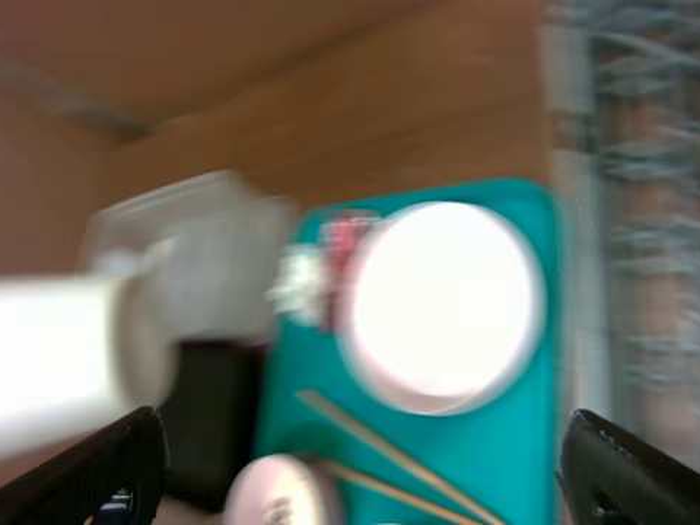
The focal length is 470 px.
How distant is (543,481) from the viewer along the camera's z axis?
1.106 feet

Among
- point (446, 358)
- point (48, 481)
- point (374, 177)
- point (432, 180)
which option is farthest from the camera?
point (374, 177)

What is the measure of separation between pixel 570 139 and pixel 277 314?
0.377 metres

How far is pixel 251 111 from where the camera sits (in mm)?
728

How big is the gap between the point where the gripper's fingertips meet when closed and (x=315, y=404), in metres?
0.414

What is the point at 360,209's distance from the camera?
501mm

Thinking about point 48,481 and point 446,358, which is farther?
point 446,358

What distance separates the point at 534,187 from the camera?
0.386 meters

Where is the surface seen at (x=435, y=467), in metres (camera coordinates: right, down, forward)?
(0.071, 0.171, 0.392)

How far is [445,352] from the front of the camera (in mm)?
406

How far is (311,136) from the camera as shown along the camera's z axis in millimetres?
616

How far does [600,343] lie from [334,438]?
293 millimetres

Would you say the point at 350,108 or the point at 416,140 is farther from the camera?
the point at 350,108

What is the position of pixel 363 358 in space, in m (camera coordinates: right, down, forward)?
(0.013, 0.090, 0.448)

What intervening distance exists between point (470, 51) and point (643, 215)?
0.833 feet

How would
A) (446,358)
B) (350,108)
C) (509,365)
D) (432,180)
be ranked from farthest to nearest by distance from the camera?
1. (350,108)
2. (432,180)
3. (446,358)
4. (509,365)

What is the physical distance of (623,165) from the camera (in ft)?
1.115

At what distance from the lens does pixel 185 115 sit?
868 millimetres

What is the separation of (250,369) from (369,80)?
371 mm

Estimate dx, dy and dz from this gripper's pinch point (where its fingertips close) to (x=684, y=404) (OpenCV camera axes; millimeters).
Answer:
(209, 55, 195)

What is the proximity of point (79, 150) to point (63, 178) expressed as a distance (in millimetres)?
71

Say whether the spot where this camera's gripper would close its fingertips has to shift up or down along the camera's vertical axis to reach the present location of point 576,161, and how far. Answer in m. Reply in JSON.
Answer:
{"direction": "up", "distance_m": 0.096}

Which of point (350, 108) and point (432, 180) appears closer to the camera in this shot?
point (432, 180)

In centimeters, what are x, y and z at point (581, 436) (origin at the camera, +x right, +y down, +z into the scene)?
(4.3, 3.2, 8.6)

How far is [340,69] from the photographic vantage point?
61.3 centimetres

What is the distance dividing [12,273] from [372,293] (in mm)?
687

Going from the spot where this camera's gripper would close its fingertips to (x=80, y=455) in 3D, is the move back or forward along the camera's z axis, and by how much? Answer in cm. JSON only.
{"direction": "back", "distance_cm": 2.2}
